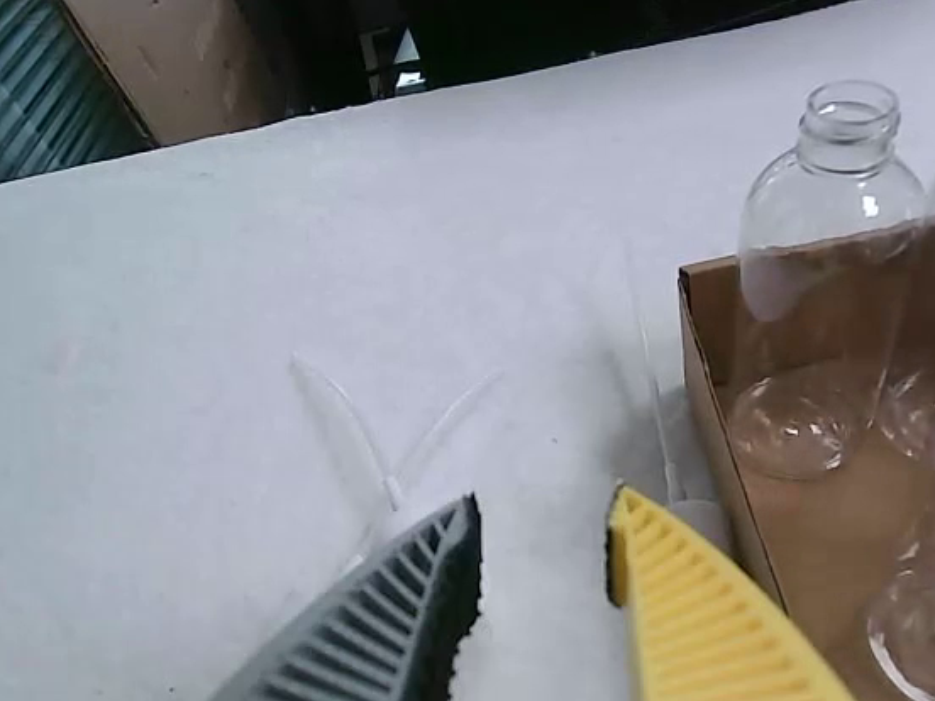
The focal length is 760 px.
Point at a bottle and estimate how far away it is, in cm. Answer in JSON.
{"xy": [820, 295], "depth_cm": 18.7}
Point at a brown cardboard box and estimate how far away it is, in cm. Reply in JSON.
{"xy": [820, 540], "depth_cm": 21.7}
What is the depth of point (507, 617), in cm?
21.9
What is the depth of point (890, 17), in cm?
39.1
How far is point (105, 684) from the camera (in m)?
0.227
